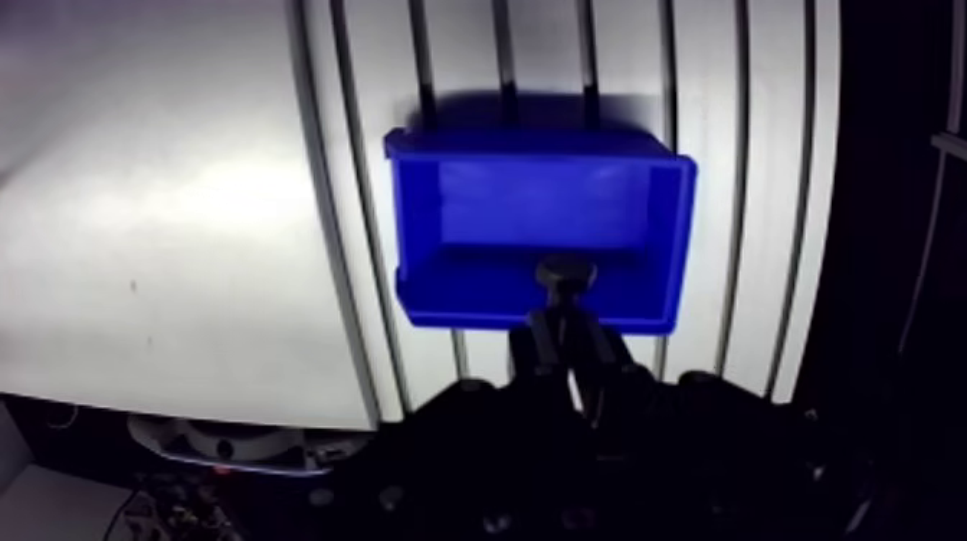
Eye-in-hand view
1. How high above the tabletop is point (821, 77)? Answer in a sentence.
It's 0.0 cm up.
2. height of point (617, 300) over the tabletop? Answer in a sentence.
Its height is 4.6 cm.
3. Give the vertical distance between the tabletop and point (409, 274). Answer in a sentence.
Its height is 2.5 cm.
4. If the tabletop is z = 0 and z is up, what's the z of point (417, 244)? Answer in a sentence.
It's 1.8 cm up.
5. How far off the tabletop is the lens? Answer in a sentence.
The camera is at 33.5 cm.
